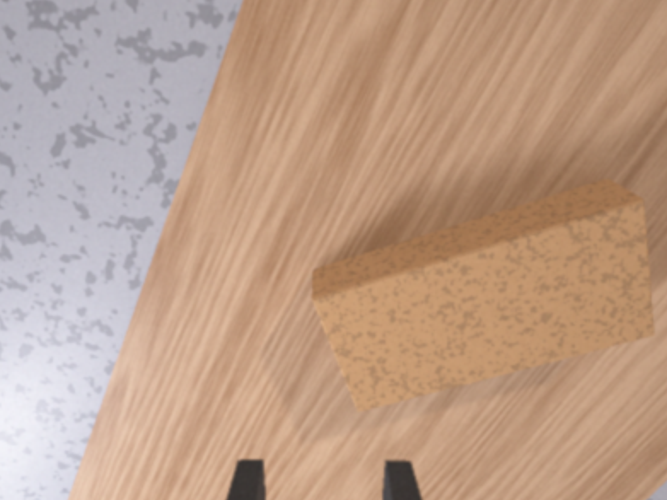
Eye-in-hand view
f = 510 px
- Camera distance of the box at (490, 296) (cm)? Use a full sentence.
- The camera sees the box at (490, 296) at a depth of 19.2cm.
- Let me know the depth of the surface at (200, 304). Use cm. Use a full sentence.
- Seen from the camera, the surface at (200, 304) lies at a depth of 22.1cm.
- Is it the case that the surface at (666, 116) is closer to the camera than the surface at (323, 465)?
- yes
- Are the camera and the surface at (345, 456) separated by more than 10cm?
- yes
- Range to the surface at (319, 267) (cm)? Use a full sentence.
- In this image, the depth of the surface at (319, 267) is roughly 21.4cm.
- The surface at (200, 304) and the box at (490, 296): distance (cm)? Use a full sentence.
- The distance separating the surface at (200, 304) and the box at (490, 296) is roughly 12.0cm.
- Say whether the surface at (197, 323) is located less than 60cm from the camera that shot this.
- yes
